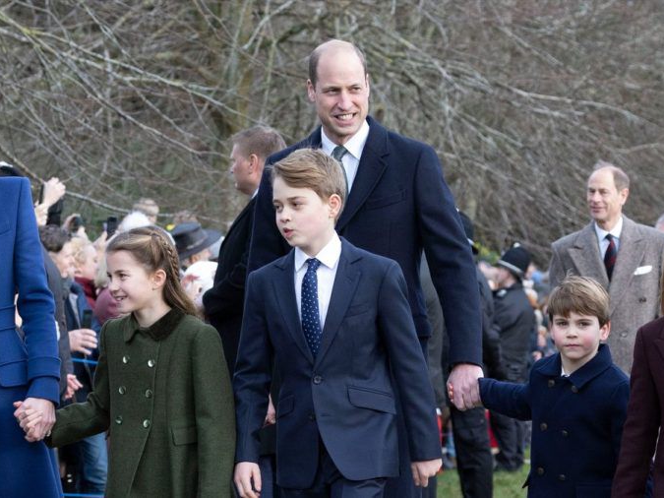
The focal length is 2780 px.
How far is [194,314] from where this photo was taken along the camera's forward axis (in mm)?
11101

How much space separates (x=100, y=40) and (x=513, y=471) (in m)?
5.25

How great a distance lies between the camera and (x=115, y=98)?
80.3 ft

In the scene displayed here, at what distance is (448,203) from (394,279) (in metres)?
0.89

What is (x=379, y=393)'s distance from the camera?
9.97m

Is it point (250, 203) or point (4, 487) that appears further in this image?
point (250, 203)

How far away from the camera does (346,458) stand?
9.66 meters

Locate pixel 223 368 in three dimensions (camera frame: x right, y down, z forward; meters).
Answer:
(-0.42, 0.46, 10.68)

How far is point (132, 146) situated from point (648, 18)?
664 inches

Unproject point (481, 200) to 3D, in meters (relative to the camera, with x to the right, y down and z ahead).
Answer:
(1.92, -0.62, 35.63)

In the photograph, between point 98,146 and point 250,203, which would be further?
point 98,146

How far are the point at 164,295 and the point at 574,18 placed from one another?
2692 centimetres

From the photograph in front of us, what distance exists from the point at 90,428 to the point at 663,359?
226 cm

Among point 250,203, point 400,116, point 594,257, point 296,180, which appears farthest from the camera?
point 400,116

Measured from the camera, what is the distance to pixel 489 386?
11.5 m

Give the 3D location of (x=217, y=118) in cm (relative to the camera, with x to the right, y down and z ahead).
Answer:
(-120, -137, 2919)

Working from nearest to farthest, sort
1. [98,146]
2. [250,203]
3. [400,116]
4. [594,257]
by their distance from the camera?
[250,203]
[594,257]
[98,146]
[400,116]

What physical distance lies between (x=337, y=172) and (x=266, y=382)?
2.75 feet

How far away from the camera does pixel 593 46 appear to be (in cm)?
3757

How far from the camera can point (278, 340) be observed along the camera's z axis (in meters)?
10.1

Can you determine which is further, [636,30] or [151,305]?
[636,30]

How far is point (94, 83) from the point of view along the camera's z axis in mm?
22733

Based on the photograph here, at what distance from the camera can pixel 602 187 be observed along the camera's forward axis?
16986mm
